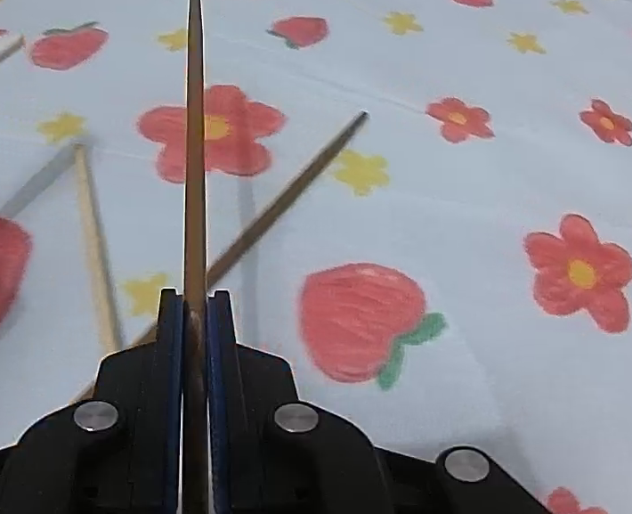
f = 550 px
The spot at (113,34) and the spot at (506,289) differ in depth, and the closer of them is the spot at (506,289).
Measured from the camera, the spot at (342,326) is 20 cm away.
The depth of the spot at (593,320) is 20 cm.
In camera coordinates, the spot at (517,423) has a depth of 18 cm.
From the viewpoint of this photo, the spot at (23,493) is 6 cm away.
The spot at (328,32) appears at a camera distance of 31 cm.
